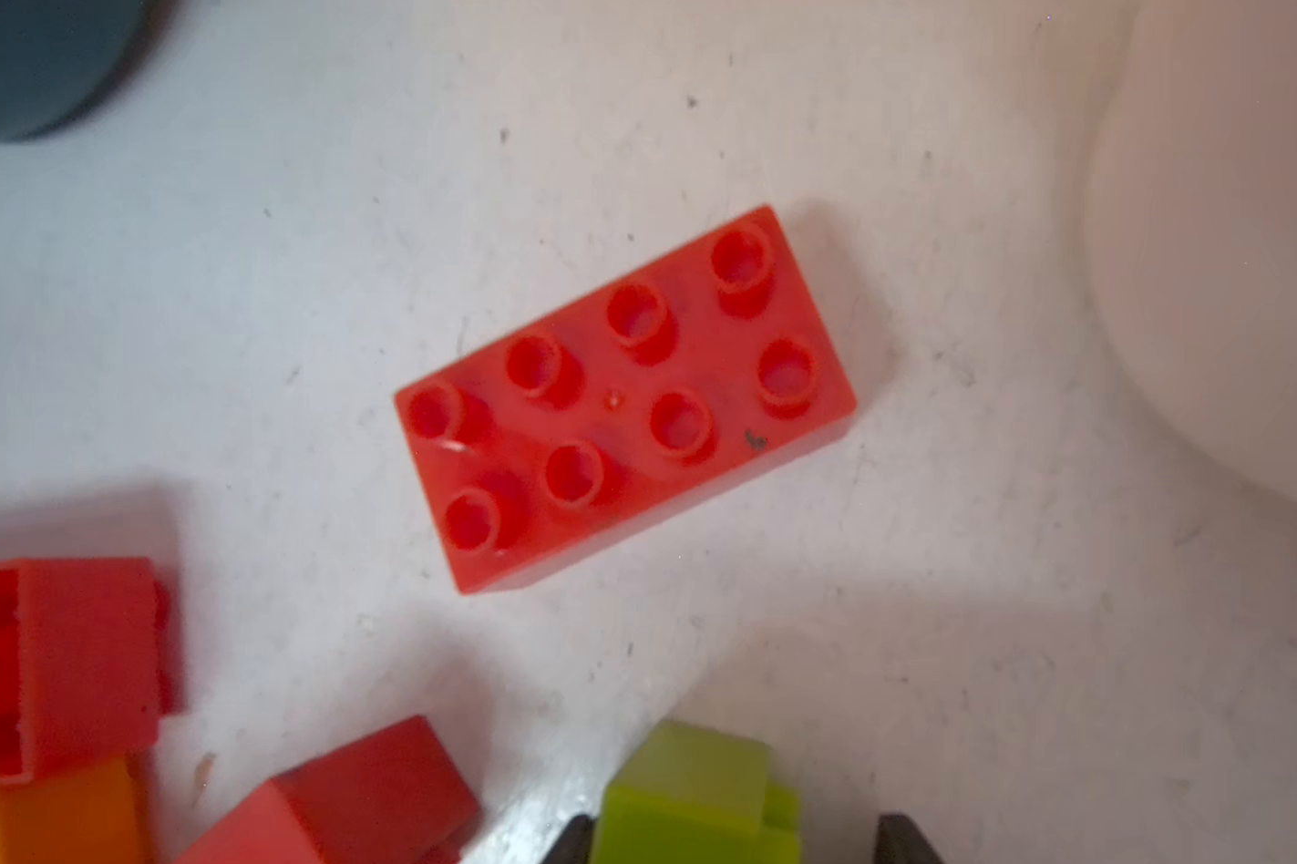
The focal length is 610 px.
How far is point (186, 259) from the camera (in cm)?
12.2
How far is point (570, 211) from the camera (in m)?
0.113
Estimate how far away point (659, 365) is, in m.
0.089
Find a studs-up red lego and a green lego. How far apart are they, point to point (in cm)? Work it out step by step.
Studs-up red lego: pixel (676, 382), depth ≈ 8.9 cm
Green lego: pixel (694, 860), depth ≈ 7.2 cm
Offset in the image plane ≈ 5.6 cm
Depth offset = 8.9 - 7.2 = 1.7 cm
Straight-line distance = √(offset in the image plane² + depth offset²) = √(5.6² + 1.7²) = 5.9 cm
